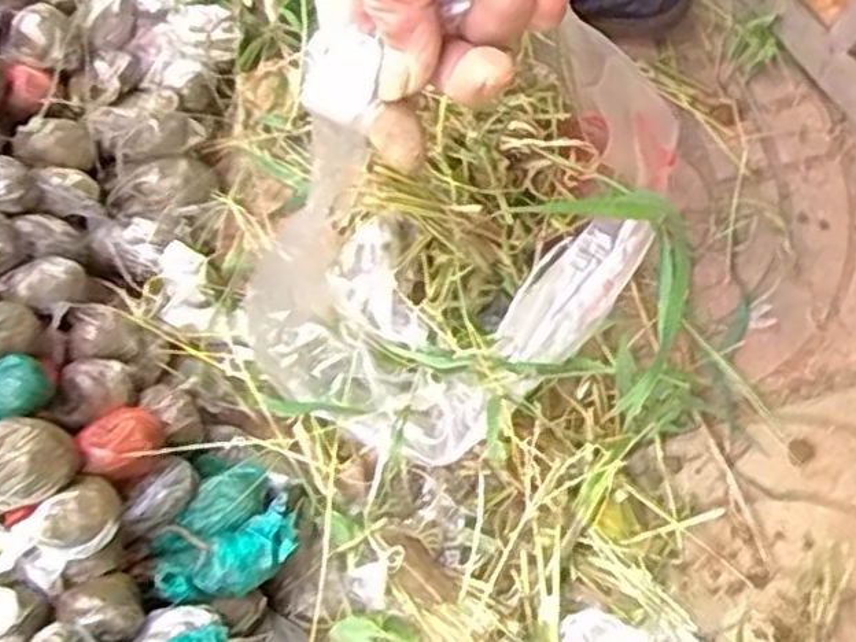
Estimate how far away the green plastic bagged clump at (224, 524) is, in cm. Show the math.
Edge pixels: (152, 539), (297, 539)
True span ≈ 8.5 cm
Span in the image = 297 − 152 = 145 px
Focal length ≈ 920 px
Distance from the camera = focal length × true span / span in the image = 920 × 8.5 / 145 = 53.9 cm
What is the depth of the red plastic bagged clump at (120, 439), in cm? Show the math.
Edge pixels: (75, 438), (166, 438)
True span ≈ 5.0 cm
Span in the image = 166 − 75 = 91 px
Distance from the camera = focal length × true span / span in the image = 920 × 5.0 / 91 = 50.5 cm
